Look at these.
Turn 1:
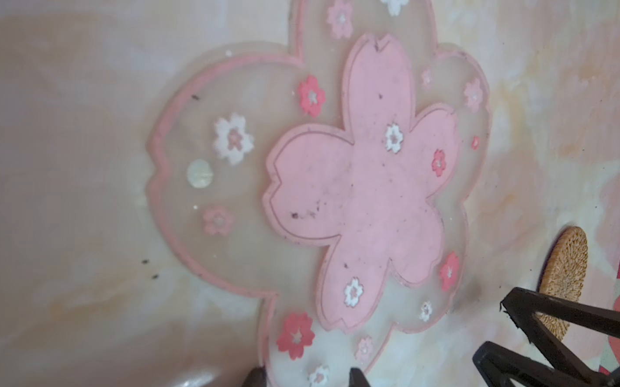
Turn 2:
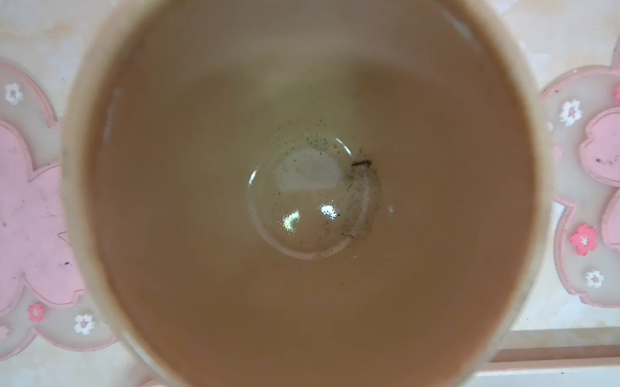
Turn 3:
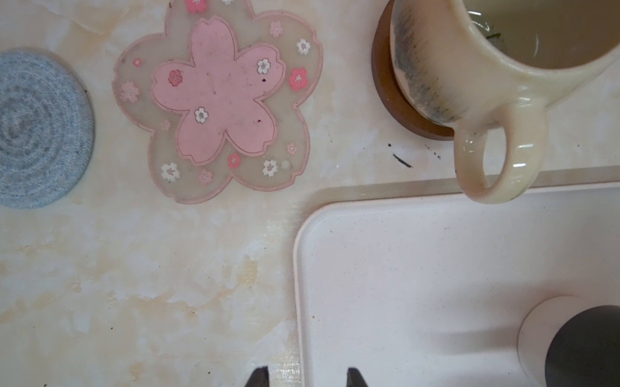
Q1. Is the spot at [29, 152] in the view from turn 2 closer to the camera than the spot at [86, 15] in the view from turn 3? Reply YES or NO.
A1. YES

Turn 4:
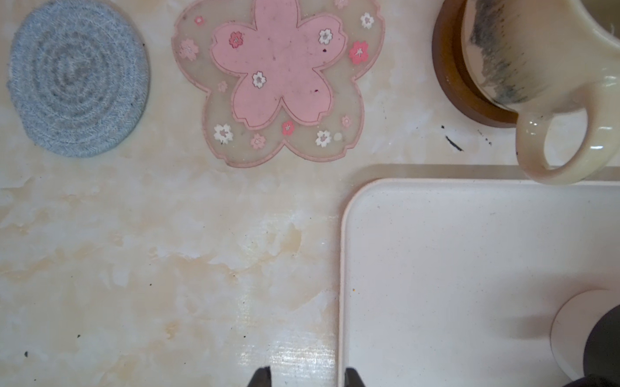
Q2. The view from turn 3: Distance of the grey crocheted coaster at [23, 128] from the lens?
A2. 21.8 centimeters

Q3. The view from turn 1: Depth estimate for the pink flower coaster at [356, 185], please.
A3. 10.8 centimeters

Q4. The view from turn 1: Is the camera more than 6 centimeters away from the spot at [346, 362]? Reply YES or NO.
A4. YES

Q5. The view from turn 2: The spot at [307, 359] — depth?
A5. 6.7 centimeters

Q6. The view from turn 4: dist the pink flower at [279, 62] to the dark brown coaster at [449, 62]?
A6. 12.0 centimeters

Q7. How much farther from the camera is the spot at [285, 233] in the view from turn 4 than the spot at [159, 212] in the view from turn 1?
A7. 14.9 centimeters

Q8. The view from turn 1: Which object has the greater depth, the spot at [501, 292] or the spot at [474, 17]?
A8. The spot at [501, 292]

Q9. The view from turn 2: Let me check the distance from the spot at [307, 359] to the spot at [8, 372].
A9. 20.6 centimeters

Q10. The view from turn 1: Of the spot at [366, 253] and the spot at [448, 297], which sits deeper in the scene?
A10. The spot at [448, 297]

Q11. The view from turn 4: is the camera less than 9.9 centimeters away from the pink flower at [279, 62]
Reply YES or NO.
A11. NO

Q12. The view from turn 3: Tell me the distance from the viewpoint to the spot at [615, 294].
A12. 20.8 centimeters

